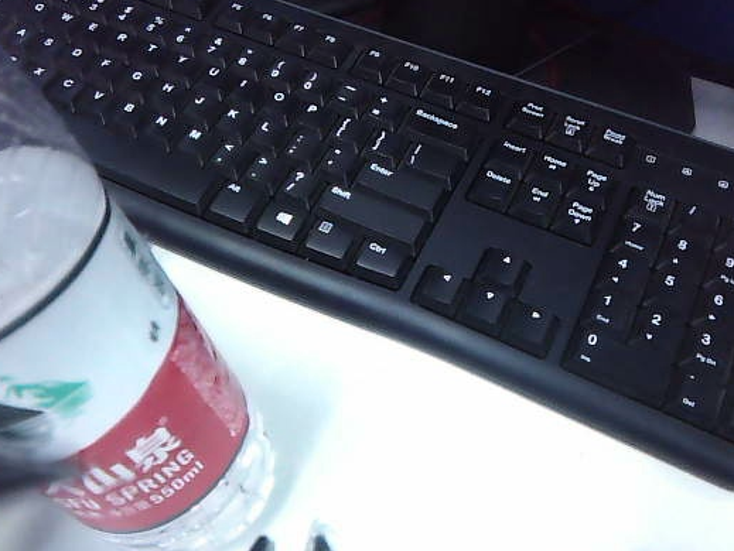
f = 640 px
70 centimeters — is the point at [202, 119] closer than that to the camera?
yes
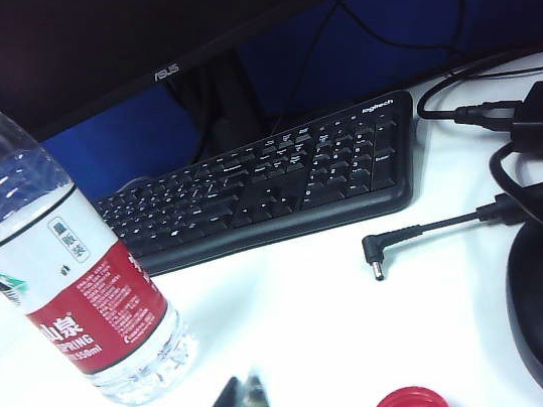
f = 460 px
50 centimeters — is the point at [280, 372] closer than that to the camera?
yes
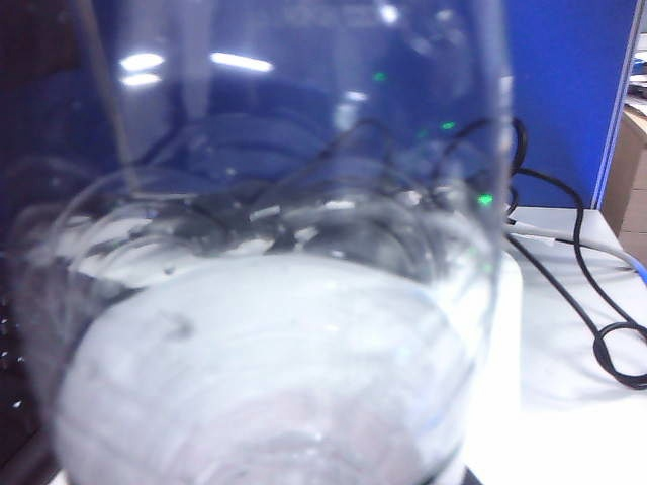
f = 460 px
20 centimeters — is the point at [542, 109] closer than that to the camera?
no
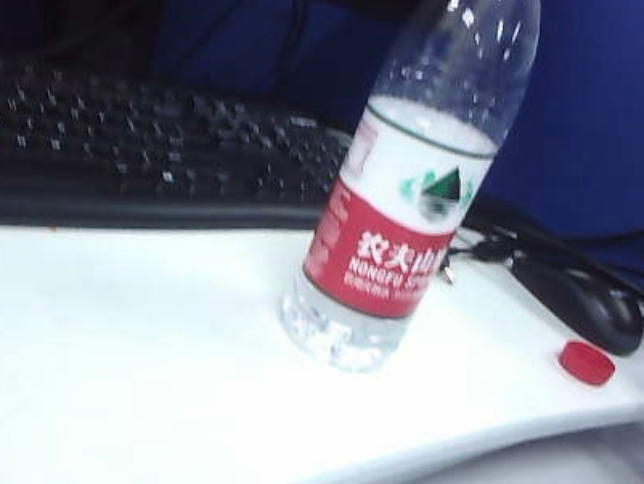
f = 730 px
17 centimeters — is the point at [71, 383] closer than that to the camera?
no
